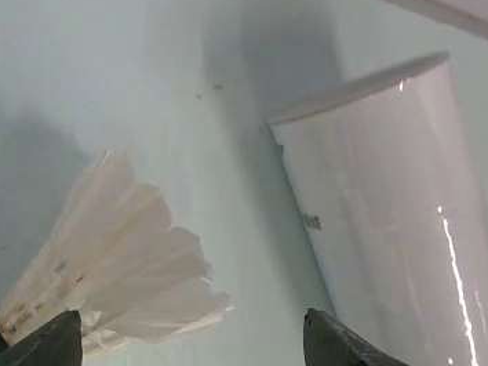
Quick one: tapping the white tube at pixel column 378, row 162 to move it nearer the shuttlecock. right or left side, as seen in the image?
right
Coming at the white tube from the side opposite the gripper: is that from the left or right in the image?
right
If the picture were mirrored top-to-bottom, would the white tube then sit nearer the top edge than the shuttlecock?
no
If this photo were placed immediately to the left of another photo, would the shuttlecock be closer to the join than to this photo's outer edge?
no
